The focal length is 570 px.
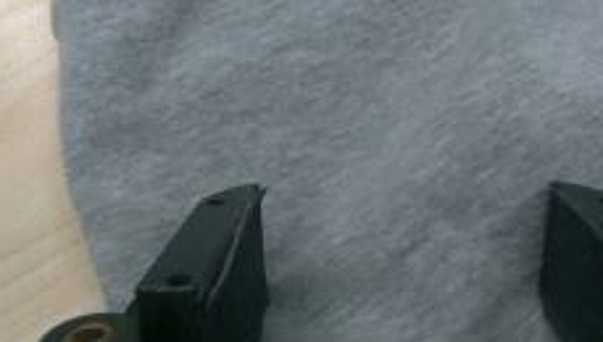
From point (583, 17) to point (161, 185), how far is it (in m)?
0.097

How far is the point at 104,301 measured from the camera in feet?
0.334

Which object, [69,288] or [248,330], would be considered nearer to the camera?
[248,330]

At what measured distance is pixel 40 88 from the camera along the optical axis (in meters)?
0.143

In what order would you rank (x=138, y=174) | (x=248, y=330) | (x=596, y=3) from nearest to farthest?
1. (x=248, y=330)
2. (x=138, y=174)
3. (x=596, y=3)

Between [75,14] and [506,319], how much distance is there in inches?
4.25

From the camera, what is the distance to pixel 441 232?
0.094 meters

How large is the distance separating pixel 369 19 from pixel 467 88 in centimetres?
2.9

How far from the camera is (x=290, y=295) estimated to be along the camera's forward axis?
0.093 metres

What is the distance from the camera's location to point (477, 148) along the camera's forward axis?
0.098 metres

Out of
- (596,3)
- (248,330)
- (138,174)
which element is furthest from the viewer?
(596,3)

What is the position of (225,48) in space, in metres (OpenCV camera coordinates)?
(-0.016, -0.026, 0.123)

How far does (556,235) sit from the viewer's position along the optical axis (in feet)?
0.288

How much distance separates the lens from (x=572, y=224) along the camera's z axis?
0.274 ft

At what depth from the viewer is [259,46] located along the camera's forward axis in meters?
0.122

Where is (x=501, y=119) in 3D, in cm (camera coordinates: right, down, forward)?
(3.6, -0.9, 10.1)

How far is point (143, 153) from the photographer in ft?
0.359

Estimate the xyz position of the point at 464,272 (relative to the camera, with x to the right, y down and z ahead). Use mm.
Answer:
(27, 17, 92)

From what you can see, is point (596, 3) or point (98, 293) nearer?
point (98, 293)

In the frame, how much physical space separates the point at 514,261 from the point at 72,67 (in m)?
0.094

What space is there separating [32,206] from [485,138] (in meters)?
0.095

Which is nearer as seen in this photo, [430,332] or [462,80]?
[430,332]
